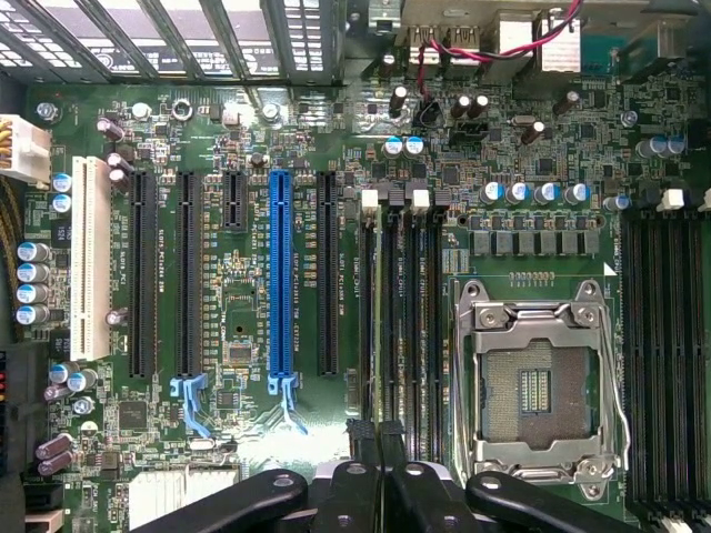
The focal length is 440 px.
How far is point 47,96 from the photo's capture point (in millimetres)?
196

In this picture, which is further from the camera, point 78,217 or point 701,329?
point 701,329

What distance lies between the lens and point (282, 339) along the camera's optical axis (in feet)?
0.634

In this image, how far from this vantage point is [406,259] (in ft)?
0.658

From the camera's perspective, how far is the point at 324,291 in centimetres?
19.8

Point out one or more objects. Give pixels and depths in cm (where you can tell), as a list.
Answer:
- processor socket (534, 383): 20.1 cm
- ram (377, 322)

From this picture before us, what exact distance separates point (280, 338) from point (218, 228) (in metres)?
0.057

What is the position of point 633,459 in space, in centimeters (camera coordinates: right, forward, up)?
(13.1, 20.2, -8.8)

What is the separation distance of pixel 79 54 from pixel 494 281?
202 millimetres

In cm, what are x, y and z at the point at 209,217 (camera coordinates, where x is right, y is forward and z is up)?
(-6.6, 19.8, 2.5)

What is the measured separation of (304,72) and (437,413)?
0.537ft

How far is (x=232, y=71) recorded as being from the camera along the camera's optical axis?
0.628 feet

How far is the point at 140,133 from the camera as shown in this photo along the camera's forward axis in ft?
0.649

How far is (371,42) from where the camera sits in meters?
0.191

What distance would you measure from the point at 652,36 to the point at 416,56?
104 mm

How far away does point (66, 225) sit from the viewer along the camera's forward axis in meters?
0.193

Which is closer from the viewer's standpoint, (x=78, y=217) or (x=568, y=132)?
(x=78, y=217)
